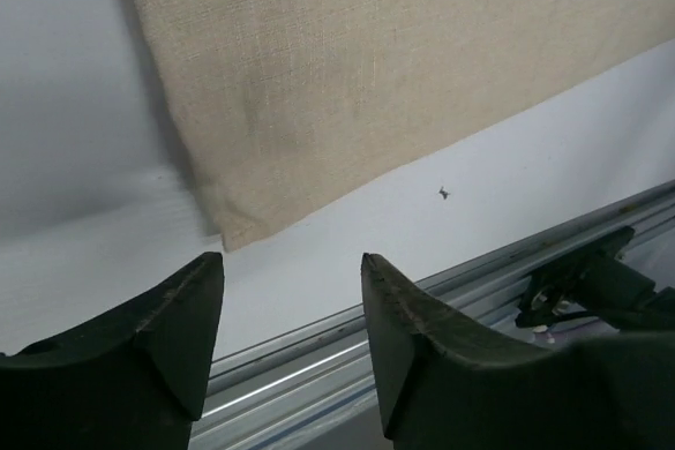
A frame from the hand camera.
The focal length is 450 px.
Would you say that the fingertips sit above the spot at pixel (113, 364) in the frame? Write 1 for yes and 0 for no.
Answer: 1
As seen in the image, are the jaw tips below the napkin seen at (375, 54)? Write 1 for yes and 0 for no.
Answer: 1
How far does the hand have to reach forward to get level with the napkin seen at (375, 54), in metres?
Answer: 0.09
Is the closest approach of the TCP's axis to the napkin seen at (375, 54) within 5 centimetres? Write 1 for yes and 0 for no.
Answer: 1
